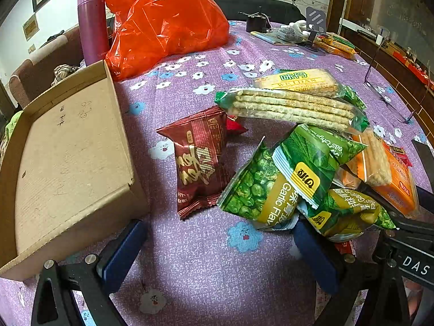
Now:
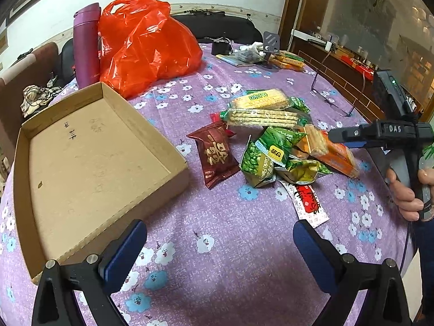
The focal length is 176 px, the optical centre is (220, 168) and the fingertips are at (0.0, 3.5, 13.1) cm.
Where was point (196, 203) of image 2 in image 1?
[156, 240]
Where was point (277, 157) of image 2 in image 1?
[307, 187]
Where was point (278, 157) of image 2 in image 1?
[308, 188]
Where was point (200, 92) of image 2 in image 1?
[217, 69]
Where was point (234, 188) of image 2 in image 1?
[223, 226]
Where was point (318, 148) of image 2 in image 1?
[378, 172]
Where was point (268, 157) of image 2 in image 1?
[290, 184]
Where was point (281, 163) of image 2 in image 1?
[313, 200]
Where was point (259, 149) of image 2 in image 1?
[276, 166]
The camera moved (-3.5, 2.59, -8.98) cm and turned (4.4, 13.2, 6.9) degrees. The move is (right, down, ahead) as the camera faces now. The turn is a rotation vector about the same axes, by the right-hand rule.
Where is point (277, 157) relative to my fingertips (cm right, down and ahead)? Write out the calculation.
In image 1: (307, 187)
Lens distortion: small
Without the rotation = (307, 187) rotated by (-4.4, -13.2, -6.9) degrees = (264, 191)
Shift in y = 191 - 157 = 34 px
Pixels from centre = 191 - 168 = 23 px
Depth = (focal length * move down - pixels from centre * move ahead) / shift = (176 * 2.59 - 23 * (-8.98)) / 34 = (455.84 - (-206.54)) / 34 = 662.38 / 34 = 19.5 cm
Right of the camera ~ 6.6 cm
Down from the camera ~ -1.4 cm
Offset = (right, down, depth) - fingertips = (6.6, -1.4, 19.5) - (0.0, 3.5, 13.1) = (6.6, -4.9, 6.4) cm
Between the fingers? no
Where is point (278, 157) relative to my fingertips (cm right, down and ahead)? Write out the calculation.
In image 1: (308, 188)
Lens distortion: noticeable, but triangulation still works here
Without the rotation = (308, 188) rotated by (-4.4, -13.2, -6.9) degrees = (265, 192)
Shift in y = 192 - 157 = 35 px
Pixels from centre = 192 - 168 = 24 px
Depth = (focal length * move down - pixels from centre * move ahead) / shift = (176 * 2.59 - 24 * (-8.98)) / 35 = (455.84 - (-215.52)) / 35 = 671.36 / 35 = 19.2 cm
Right of the camera ~ 6.6 cm
Down from the camera ~ -1.3 cm
Offset = (right, down, depth) - fingertips = (6.6, -1.3, 19.2) - (0.0, 3.5, 13.1) = (6.6, -4.8, 6.1) cm
Between the fingers? no
